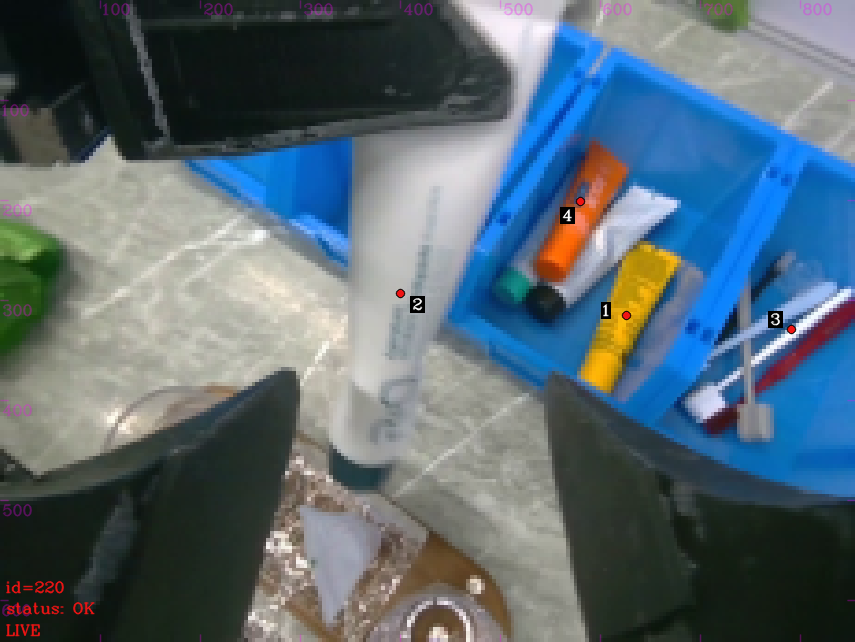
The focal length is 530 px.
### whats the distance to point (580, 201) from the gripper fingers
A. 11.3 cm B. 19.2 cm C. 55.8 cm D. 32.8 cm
D

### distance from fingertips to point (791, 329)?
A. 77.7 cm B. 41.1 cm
B

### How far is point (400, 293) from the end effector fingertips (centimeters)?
2.6 cm

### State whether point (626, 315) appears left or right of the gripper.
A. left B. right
B

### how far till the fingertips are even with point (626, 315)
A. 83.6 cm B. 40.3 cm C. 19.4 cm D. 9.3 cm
C

